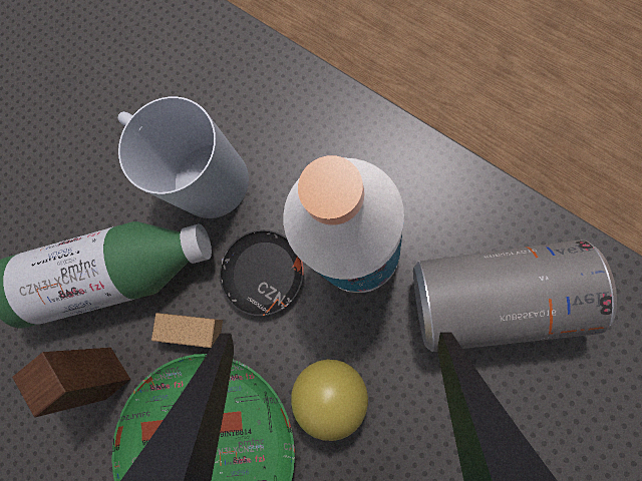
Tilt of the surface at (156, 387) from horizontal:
36°
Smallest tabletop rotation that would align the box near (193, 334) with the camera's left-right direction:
6°
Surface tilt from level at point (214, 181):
88°
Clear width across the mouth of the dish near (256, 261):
0.07 meters
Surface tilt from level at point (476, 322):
29°
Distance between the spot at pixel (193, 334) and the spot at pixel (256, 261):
0.08 meters
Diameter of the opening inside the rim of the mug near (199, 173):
0.07 meters
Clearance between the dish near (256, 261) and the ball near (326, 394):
0.05 meters
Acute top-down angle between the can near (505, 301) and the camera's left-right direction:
7°
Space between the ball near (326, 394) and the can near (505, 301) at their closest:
0.05 meters
